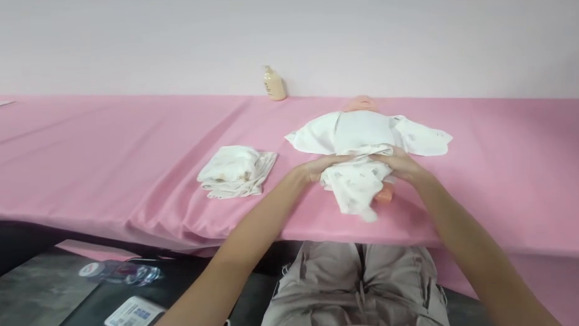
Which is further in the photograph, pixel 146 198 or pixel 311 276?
pixel 146 198

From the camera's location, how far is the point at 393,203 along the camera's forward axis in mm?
340

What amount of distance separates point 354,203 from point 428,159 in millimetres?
295

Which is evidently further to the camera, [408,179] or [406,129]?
[406,129]

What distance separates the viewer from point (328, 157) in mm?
357

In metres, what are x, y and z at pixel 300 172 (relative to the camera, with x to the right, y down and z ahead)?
(0.024, 0.025, 0.380)

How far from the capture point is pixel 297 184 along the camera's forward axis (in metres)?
0.376

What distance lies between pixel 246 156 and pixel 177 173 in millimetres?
190

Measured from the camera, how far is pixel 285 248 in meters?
0.953

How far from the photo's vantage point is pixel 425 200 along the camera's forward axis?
0.949ft

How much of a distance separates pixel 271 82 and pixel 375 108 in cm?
49.8

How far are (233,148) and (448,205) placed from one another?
49.3 centimetres

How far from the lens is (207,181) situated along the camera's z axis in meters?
0.475

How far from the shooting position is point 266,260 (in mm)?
1005

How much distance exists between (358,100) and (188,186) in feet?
1.766

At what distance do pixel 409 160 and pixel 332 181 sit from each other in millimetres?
156

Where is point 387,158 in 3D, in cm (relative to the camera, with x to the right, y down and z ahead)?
(19.1, -1.2, 34.3)

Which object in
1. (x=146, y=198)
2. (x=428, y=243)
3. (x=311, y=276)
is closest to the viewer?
(x=428, y=243)

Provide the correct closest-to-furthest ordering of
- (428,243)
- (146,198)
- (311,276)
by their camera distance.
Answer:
1. (428,243)
2. (311,276)
3. (146,198)

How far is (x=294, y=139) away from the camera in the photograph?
0.577m

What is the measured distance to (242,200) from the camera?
44.3 centimetres

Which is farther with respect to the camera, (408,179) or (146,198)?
(146,198)

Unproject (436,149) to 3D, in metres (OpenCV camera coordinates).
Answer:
(0.382, -0.046, 0.428)
